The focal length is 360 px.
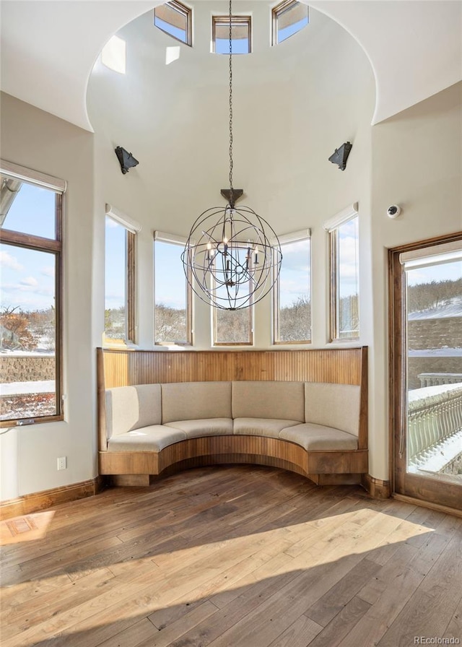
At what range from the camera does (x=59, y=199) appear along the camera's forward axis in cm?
335

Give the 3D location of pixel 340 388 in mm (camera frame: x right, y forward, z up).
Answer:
(1170, 3902, -699)

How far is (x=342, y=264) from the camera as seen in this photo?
4207 millimetres

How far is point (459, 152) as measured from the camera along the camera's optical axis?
2.90 m

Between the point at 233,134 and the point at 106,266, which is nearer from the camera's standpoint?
the point at 106,266

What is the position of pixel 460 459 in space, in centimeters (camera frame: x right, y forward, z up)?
(186, 295, -110)

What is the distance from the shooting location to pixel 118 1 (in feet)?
7.99

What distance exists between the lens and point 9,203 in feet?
10.0

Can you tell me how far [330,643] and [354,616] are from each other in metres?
0.23

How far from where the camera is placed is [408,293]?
10.9 feet

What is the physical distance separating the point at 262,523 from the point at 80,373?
204 centimetres

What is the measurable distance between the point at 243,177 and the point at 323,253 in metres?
1.60

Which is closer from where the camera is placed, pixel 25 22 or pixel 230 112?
pixel 25 22

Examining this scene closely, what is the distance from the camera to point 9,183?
10.1 ft

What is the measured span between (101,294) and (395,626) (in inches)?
133

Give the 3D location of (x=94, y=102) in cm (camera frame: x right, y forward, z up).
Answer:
(-135, 363, 220)

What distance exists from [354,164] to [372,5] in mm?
1419

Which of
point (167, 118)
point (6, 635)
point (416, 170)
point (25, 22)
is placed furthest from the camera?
point (167, 118)

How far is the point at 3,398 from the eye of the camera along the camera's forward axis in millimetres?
2969

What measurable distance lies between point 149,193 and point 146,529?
11.9 ft

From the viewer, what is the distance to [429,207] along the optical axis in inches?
120

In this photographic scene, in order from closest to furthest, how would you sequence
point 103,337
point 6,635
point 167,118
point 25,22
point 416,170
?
point 6,635
point 25,22
point 416,170
point 103,337
point 167,118

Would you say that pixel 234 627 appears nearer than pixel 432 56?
Yes
